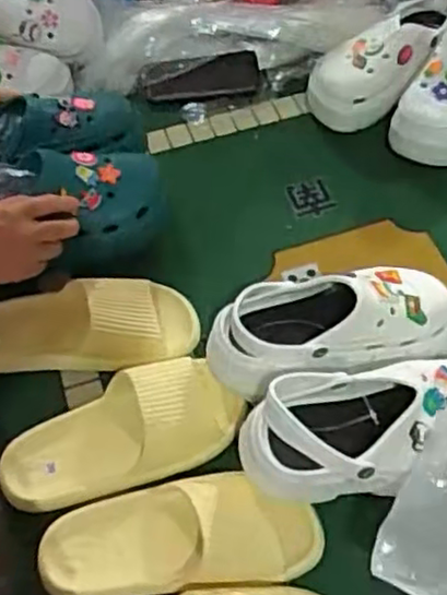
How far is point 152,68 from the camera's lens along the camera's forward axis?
3.130 ft

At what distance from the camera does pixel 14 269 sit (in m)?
0.722

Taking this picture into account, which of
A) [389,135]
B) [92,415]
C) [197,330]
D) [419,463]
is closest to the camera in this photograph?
[419,463]

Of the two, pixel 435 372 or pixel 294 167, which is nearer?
pixel 435 372

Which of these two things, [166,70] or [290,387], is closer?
[290,387]

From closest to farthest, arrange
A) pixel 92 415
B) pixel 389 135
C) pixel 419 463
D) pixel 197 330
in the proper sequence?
1. pixel 419 463
2. pixel 92 415
3. pixel 197 330
4. pixel 389 135

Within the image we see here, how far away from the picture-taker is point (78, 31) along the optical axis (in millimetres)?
923

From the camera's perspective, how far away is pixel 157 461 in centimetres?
68.6

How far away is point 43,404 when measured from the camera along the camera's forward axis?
2.422 ft

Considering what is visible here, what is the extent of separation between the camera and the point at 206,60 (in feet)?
3.152

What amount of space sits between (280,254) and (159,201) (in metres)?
0.153

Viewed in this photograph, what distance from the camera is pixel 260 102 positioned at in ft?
3.103

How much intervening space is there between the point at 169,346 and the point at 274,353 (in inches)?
5.21

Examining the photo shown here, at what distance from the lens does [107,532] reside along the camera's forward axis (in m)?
0.654

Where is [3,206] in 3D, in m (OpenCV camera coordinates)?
(-0.219, -0.091, 0.707)

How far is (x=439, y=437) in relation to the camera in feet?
2.075

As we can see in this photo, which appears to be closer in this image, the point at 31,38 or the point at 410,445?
the point at 410,445

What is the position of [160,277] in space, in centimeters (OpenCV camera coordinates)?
(-7.0, -2.2, 79.1)

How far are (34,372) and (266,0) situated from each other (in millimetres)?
587

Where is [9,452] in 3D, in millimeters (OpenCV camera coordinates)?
(-204, 147, 679)

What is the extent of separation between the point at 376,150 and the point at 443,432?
1.341 ft

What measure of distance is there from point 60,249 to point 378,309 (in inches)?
12.70

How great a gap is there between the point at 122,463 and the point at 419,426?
27.3 centimetres
